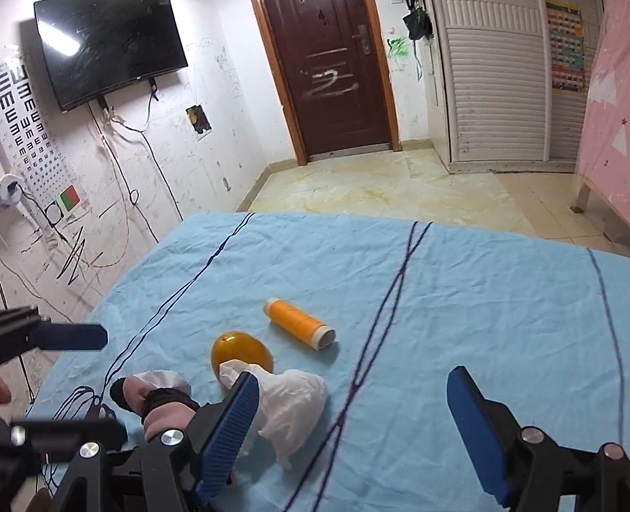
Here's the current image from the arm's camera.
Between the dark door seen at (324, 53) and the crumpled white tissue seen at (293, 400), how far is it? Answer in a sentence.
The estimated distance from the dark door seen at (324, 53) to the crumpled white tissue seen at (293, 400) is 262.7 cm.

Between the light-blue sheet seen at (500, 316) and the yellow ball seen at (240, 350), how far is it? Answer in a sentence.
The estimated distance from the light-blue sheet seen at (500, 316) to the yellow ball seen at (240, 350) is 17.0 cm.

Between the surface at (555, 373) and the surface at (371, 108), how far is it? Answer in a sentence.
The estimated distance from the surface at (555, 373) to the surface at (371, 108) is 260.2 cm.

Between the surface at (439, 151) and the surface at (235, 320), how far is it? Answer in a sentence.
The estimated distance from the surface at (439, 151) to the surface at (235, 320) is 235.5 cm.

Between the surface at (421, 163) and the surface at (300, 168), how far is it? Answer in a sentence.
The estimated distance from the surface at (421, 163) to the surface at (300, 168) is 104.3 cm.

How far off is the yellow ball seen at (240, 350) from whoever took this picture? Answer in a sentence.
The z-distance from the camera to the yellow ball seen at (240, 350) is 18.2 cm.

